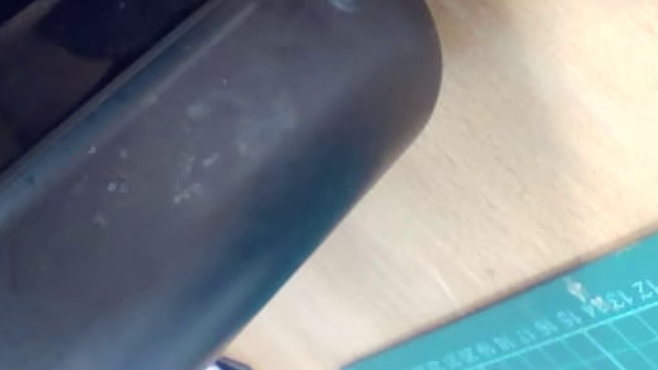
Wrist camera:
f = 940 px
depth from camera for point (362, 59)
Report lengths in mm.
229

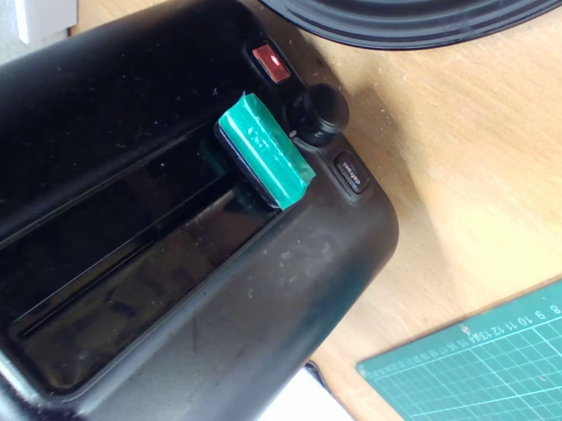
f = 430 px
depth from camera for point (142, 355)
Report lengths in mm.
157

